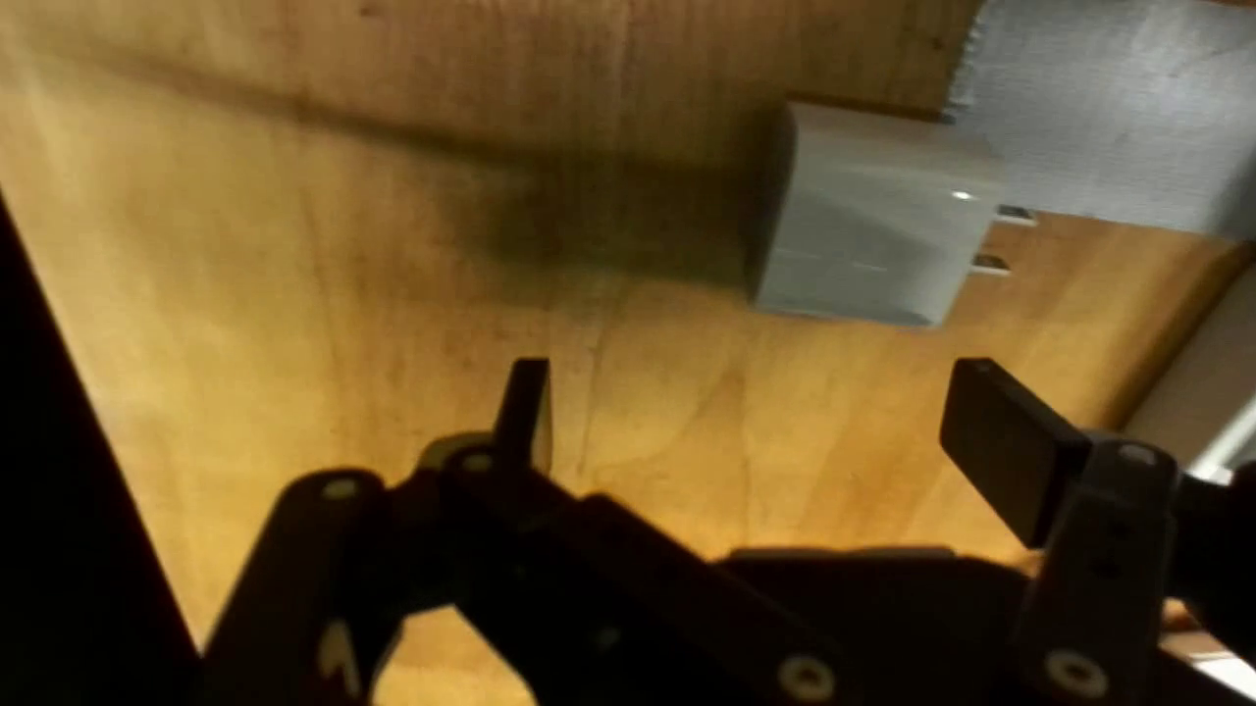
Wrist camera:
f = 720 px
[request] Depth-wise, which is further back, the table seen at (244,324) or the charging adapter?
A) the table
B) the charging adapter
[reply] A
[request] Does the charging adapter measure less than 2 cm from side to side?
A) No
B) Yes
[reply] A
